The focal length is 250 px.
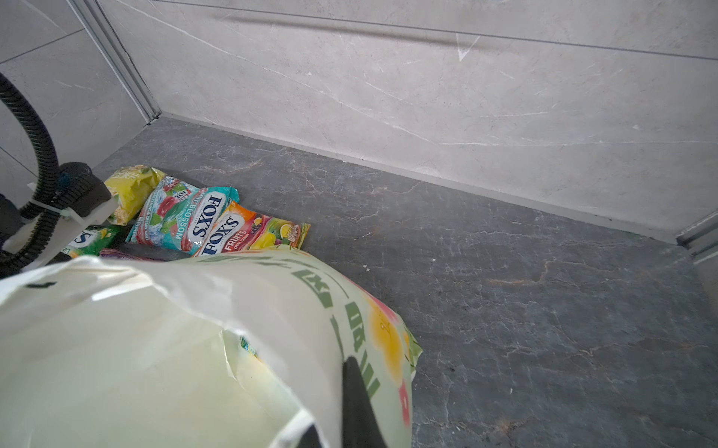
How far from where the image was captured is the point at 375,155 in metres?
0.527

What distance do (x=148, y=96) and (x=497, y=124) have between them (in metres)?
0.820

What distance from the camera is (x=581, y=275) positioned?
37.3 centimetres

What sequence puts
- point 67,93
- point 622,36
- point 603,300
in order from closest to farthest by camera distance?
1. point 622,36
2. point 603,300
3. point 67,93

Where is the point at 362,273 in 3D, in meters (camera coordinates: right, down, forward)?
(0.025, 0.070, 0.385)

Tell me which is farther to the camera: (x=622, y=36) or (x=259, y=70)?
(x=259, y=70)

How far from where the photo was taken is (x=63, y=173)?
22.3cm

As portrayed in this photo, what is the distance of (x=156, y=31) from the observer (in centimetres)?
51.7

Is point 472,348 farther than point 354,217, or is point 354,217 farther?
point 354,217

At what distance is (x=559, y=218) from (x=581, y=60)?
22.9cm

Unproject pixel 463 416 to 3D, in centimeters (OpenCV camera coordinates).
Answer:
(13.3, 20.3, 28.4)

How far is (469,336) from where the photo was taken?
330 millimetres

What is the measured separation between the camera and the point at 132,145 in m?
0.587

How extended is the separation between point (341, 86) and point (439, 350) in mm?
420

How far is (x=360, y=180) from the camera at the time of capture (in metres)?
0.493

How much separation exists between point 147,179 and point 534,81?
0.633 meters

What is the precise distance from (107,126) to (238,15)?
459 millimetres

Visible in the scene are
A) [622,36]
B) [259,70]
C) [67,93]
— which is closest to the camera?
[622,36]

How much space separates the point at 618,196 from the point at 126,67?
3.416ft

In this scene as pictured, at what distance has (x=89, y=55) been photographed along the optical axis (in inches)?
21.90

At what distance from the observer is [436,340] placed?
0.329 metres

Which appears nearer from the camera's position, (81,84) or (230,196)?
(230,196)

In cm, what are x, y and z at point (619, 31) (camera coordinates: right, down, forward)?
(30.9, -20.2, 28.4)
